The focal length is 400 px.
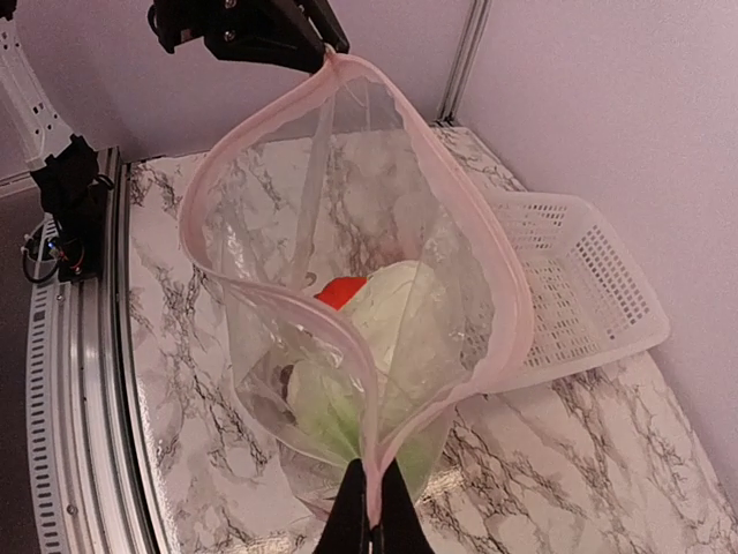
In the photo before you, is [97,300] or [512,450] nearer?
[512,450]

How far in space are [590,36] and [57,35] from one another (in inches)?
34.70

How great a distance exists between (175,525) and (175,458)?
0.070 meters

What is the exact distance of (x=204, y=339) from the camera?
1.426 feet

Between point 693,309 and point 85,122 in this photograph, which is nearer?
point 693,309

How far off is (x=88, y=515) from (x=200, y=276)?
1.058 ft

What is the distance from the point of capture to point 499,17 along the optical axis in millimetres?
668

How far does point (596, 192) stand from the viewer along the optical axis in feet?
1.910

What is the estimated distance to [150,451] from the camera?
0.343 m

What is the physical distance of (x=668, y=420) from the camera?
442 millimetres

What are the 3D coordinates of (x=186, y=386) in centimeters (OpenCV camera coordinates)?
(-19.0, 12.3, 39.6)

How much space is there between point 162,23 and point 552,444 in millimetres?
541

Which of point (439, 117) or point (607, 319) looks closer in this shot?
point (607, 319)

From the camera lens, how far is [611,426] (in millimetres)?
432

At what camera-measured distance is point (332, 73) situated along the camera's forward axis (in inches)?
6.75

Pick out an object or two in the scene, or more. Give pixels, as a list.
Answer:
- zip strip (371, 491)

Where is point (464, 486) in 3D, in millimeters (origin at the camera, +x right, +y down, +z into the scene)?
(111, 225, 372)

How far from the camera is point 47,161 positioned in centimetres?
36.2
